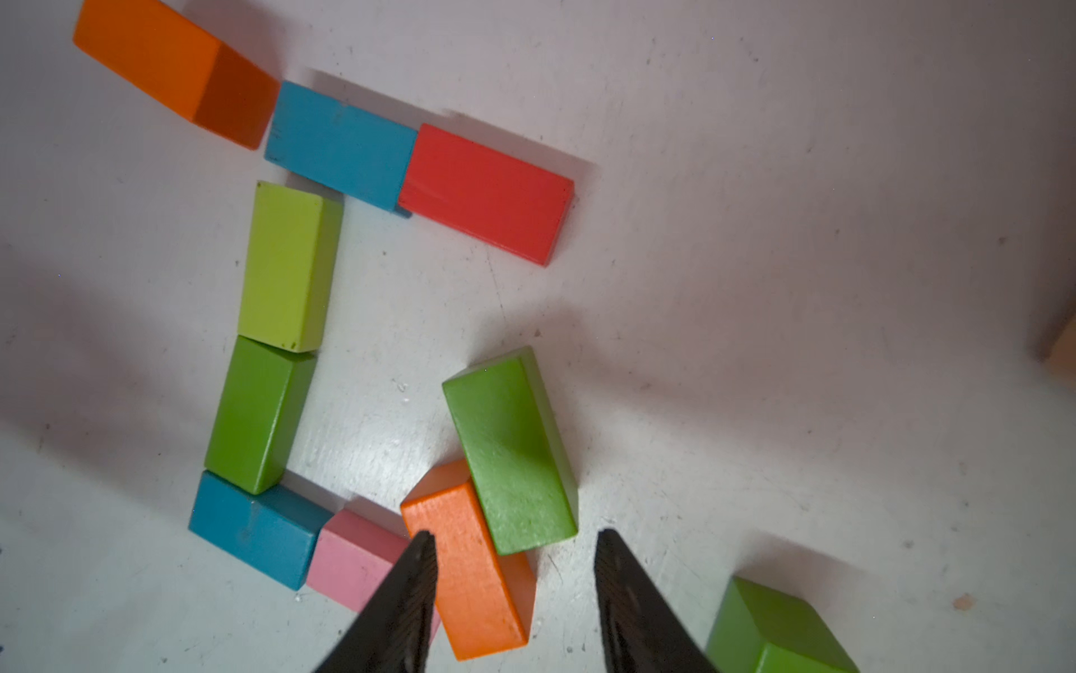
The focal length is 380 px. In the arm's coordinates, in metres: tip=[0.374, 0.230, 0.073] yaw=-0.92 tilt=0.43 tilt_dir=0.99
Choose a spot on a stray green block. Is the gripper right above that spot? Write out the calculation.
Stray green block: pixel (506, 448)
Spot straight below the gripper: (536, 491)
Gap right in the image ~ -0.010 m
Gap up in the image ~ 0.013 m
Image right, in the arm's axes = (cos(yaw), sin(yaw)) = (cos(-0.92), sin(-0.92)) = (0.606, -0.796)
Image up, in the arm's axes = (-sin(yaw), cos(yaw)) = (0.796, 0.606)
Move = gap right * image right + gap up * image up = -0.010 * (0.606, -0.796) + 0.013 * (0.796, 0.606) = (0.004, 0.016) m
New position = tip + move = (0.374, 0.230) + (0.004, 0.016) = (0.378, 0.246) m
Distance to move = sqrt(0.004**2 + 0.016**2) = 0.016 m
Lined up (within 0.02 m)? 0.016 < 0.02, so yes
